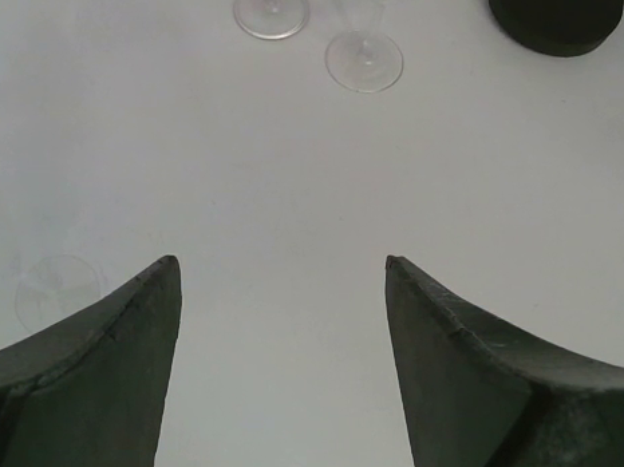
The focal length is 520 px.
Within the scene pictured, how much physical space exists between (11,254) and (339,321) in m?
0.247

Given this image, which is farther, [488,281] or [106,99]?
[106,99]

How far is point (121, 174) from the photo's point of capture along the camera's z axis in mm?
404

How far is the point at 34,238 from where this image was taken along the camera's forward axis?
1.252ft

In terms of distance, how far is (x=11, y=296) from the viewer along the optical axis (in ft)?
1.204

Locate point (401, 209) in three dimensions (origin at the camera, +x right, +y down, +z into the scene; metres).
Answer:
(0.069, -0.019, 0.411)

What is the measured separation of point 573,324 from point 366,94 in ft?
0.792

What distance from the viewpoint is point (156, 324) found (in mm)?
121

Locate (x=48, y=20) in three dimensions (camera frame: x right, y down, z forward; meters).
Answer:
(-0.237, -0.192, 0.447)

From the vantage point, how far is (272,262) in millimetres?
390

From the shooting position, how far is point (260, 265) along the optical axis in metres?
0.388

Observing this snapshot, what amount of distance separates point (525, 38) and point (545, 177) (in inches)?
5.24

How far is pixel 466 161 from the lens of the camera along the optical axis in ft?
1.409

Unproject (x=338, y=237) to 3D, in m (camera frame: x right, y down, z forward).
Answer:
(0.019, 0.003, 0.400)

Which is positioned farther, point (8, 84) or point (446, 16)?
point (446, 16)

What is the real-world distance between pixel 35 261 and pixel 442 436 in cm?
35.9

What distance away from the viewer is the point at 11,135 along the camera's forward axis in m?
0.408

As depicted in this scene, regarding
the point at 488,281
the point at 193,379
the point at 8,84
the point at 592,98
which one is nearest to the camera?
the point at 193,379

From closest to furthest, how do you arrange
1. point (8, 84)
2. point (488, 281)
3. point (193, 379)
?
1. point (193, 379)
2. point (488, 281)
3. point (8, 84)

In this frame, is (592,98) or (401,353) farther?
(592,98)

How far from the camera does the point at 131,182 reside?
40.2 cm

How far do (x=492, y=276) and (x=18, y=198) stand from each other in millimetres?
367

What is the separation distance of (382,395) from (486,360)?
0.988 ft
